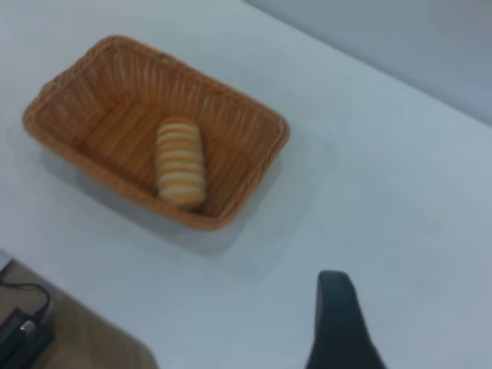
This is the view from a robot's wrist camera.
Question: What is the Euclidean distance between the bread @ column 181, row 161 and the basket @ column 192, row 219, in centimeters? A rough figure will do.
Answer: 10

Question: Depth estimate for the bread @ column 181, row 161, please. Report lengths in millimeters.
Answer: 607

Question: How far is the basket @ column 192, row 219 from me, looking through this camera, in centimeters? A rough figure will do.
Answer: 54

